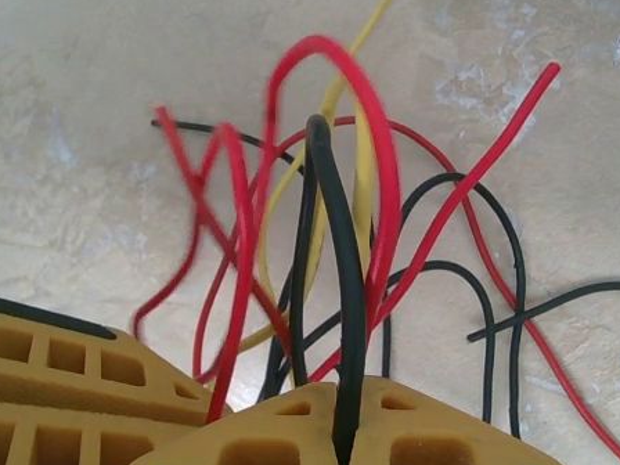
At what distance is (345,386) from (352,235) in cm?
2.0

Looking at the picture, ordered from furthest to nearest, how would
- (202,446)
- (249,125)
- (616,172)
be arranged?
(249,125)
(616,172)
(202,446)

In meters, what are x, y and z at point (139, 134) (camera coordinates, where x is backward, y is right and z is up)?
(-0.270, -0.083, 0.048)

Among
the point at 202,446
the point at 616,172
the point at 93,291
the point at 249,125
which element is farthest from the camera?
the point at 93,291

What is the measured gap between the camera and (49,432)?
96mm

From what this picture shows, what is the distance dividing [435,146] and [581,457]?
13.0 cm

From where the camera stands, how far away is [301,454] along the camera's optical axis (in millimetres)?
71

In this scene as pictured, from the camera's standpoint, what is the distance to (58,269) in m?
0.282

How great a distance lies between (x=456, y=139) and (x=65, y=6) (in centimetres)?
21.7

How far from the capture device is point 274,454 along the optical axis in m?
0.075

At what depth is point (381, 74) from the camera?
22.9 centimetres

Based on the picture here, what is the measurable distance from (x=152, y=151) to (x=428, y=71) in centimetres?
13.5

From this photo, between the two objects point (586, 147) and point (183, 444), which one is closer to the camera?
point (183, 444)

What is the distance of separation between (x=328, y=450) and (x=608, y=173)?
0.175 m

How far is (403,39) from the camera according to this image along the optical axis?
226mm

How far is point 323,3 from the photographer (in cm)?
23.9

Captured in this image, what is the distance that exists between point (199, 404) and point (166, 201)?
15.4cm

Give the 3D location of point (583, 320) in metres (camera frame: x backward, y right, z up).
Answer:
(-0.198, 0.102, -0.033)

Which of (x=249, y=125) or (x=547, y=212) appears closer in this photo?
(x=547, y=212)

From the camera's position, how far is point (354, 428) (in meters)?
0.074

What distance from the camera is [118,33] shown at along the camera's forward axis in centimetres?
27.7

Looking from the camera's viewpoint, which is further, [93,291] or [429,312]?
[93,291]

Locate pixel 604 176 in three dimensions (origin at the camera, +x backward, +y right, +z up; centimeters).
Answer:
(-19.7, 11.1, 2.1)
